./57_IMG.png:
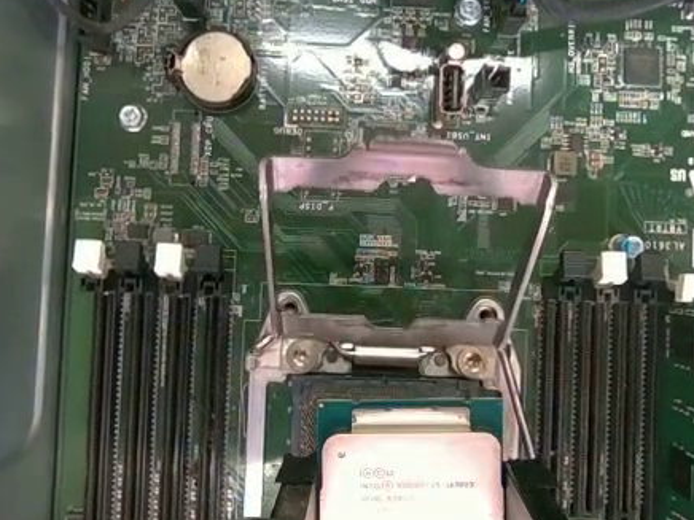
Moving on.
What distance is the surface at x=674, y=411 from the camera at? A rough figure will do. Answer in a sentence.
The surface at x=674, y=411 sits about 16 centimeters away.
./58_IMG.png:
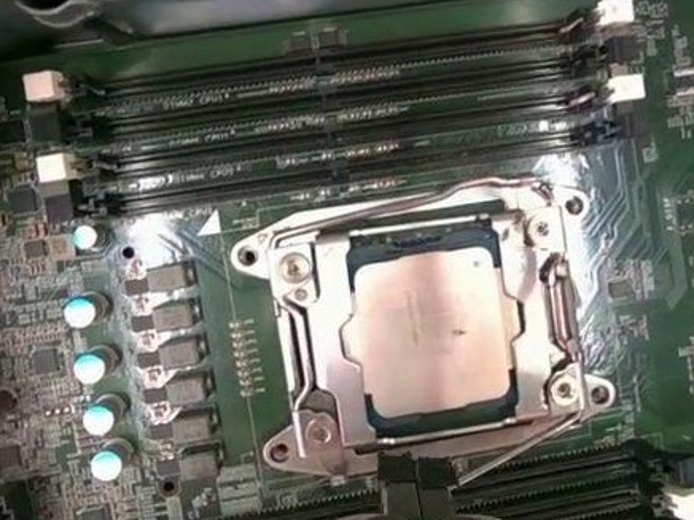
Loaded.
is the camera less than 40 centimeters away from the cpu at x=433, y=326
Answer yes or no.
yes
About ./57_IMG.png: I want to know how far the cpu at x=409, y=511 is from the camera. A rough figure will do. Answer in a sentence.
It's about 15 centimeters away.
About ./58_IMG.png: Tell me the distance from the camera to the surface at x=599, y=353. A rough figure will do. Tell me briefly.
About 18 centimeters from the camera.
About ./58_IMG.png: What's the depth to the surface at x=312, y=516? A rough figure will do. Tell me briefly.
Roughly 18 centimeters.
